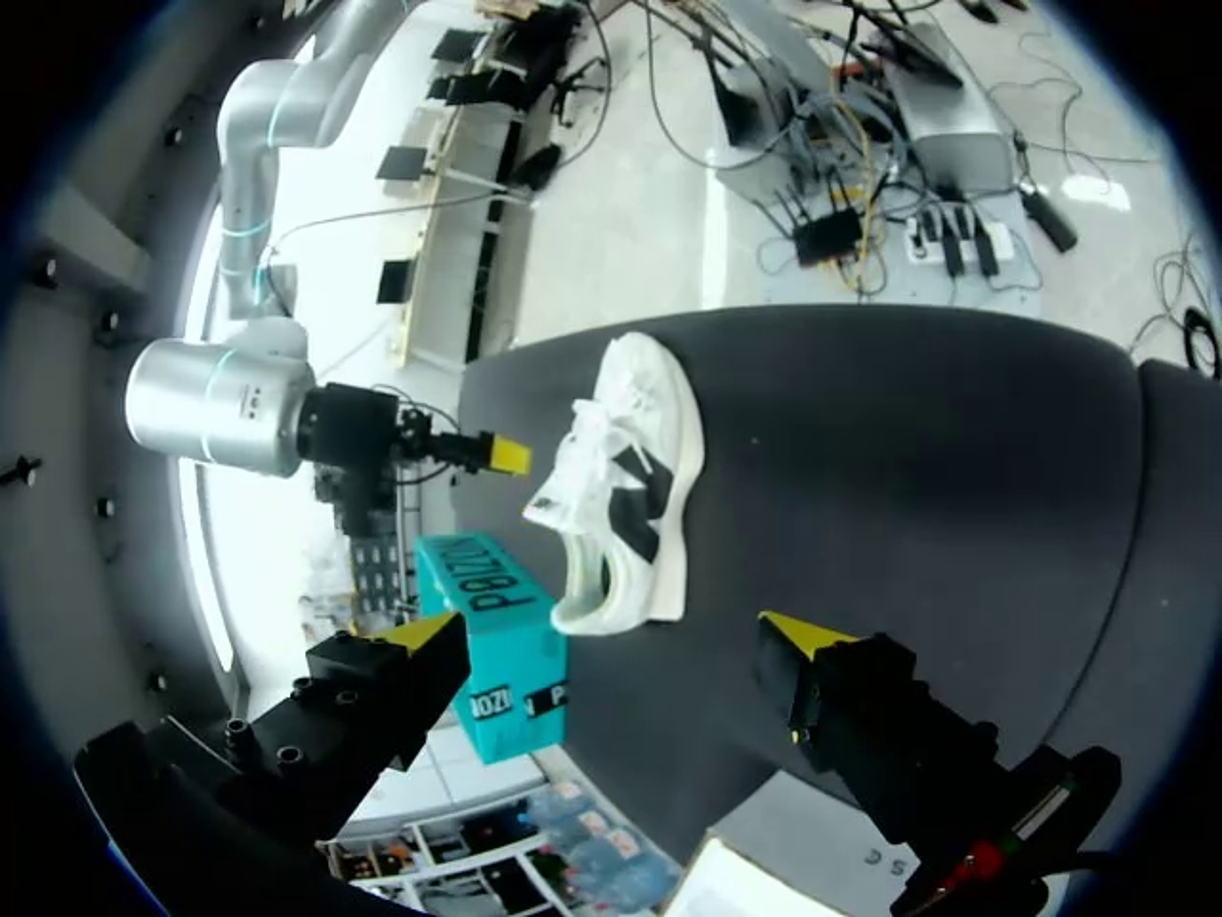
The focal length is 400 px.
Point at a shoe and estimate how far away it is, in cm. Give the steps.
Pixel: (631, 459)
Opposite edges: (594, 633), (633, 333)
Apparent span = √((633 − 594)² + (633 − 333)²) = 303 px
Actual span ≈ 27.9 cm
Distance from the camera = focal length × actual span / apparent span = 400 × 27.9 / 303 = 36.8 cm
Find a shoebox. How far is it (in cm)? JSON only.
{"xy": [510, 702], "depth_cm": 52.2}
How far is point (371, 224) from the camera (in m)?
2.369
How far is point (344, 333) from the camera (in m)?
2.472
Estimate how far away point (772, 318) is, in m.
0.298
